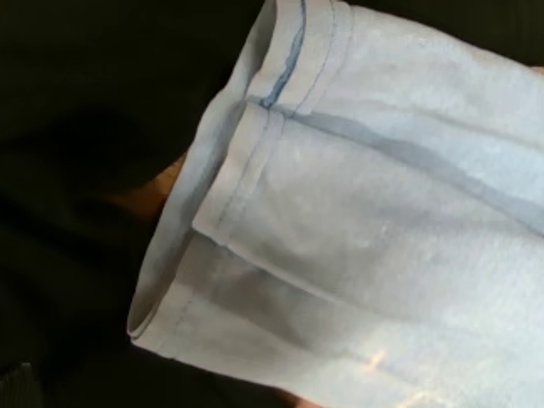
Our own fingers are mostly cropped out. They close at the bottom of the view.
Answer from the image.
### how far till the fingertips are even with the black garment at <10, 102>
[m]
0.115

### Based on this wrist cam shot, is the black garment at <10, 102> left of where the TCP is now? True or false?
True.

